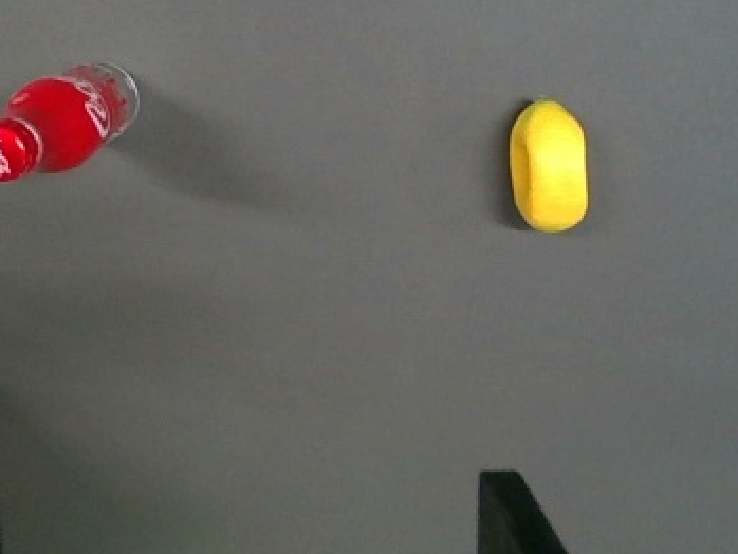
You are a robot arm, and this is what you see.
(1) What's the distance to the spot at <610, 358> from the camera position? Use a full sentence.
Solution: The z-distance from the camera to the spot at <610, 358> is 616 millimeters.
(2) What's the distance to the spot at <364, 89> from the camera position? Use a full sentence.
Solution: The z-distance from the camera to the spot at <364, 89> is 532 millimeters.
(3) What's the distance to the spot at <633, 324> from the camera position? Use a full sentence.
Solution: The z-distance from the camera to the spot at <633, 324> is 608 millimeters.
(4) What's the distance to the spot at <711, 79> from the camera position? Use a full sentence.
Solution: The z-distance from the camera to the spot at <711, 79> is 550 millimeters.
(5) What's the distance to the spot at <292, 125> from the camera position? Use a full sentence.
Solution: The z-distance from the camera to the spot at <292, 125> is 536 millimeters.
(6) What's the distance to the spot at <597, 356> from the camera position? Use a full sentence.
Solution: The z-distance from the camera to the spot at <597, 356> is 615 millimeters.
